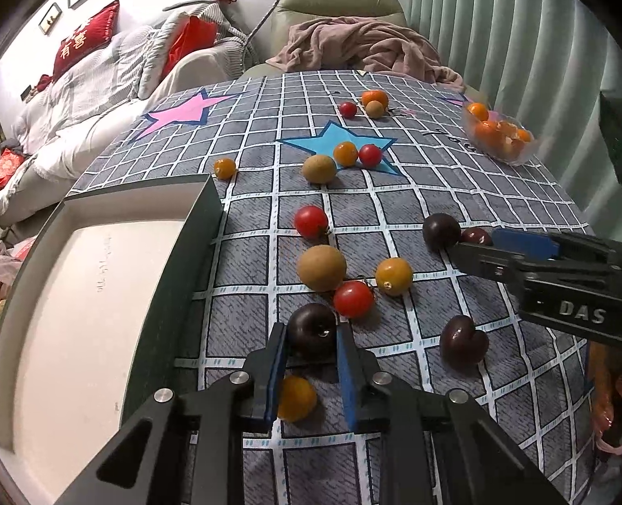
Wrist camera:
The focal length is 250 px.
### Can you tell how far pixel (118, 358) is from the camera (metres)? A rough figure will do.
0.11

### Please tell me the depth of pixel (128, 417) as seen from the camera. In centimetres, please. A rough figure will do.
6

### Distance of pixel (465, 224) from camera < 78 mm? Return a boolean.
False

